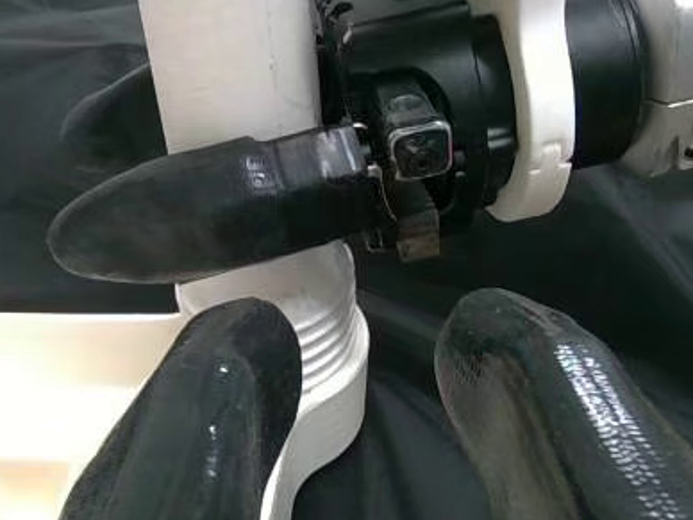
Now determine: the point at column 629, row 413 or the point at column 208, row 125, which is farther from the camera?
The point at column 208, row 125.
Let me know the depth of the point at column 199, row 93. No need to be exact.
16 cm.
Quick one: the point at column 279, row 158 or the point at column 631, row 302, which is farther out from the camera?
The point at column 631, row 302.
Check whether the distance from the camera to the point at column 136, row 486 is below 5 cm. (yes/no)
No.
Checking: how far is the point at column 404, row 45 from my camera right now? No need to be exact.
15 cm.
